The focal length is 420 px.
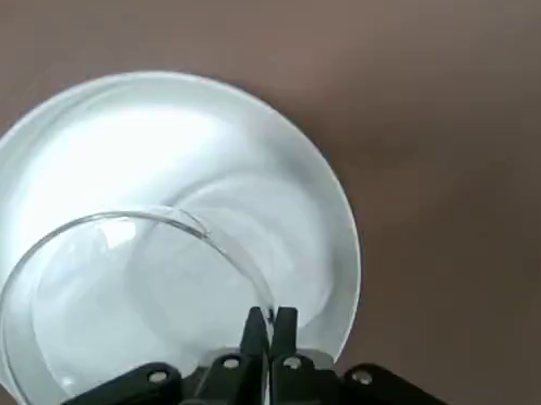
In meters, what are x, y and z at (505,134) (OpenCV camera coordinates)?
(0.120, -0.035, 0.207)

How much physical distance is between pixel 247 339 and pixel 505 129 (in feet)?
0.552

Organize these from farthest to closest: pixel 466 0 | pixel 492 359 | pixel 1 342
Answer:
pixel 492 359 > pixel 466 0 > pixel 1 342

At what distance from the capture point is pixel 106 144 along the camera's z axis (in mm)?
186

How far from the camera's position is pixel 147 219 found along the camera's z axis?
176 millimetres

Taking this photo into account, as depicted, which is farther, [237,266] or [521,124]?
[521,124]

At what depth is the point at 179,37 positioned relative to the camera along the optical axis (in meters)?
0.203

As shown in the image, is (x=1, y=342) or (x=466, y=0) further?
(x=466, y=0)

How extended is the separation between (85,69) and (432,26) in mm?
169

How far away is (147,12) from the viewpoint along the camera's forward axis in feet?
0.660

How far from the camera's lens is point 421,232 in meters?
0.215

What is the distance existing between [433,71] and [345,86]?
4.5 centimetres

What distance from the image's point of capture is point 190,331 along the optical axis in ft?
0.599

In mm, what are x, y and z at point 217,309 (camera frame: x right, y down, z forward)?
(-22, 46, 183)

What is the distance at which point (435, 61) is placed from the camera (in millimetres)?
202

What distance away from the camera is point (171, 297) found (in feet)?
0.593

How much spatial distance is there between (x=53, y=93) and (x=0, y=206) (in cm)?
6.5
